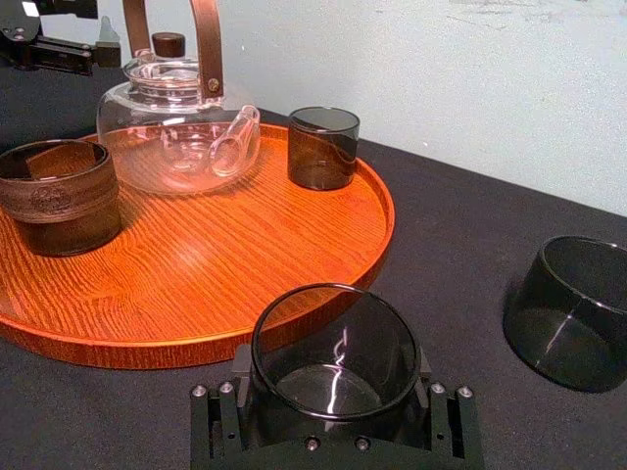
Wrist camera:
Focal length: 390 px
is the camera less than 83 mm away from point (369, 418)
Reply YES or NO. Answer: NO
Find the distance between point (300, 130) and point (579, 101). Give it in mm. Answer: 265 mm
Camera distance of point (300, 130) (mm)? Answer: 344 mm
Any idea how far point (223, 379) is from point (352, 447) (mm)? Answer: 98 mm
